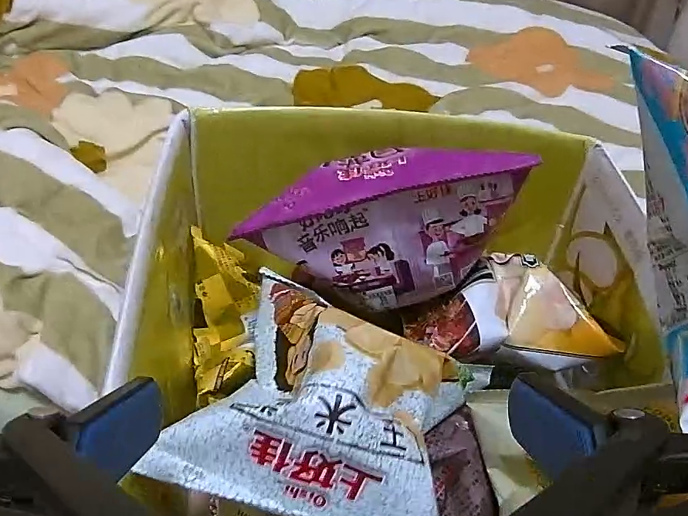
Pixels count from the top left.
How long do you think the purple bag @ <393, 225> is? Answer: 11.6 centimetres.
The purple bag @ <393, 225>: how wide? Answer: 7.8 centimetres.
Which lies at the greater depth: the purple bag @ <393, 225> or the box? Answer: The box.
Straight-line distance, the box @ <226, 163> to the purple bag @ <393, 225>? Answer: 10.0 centimetres.
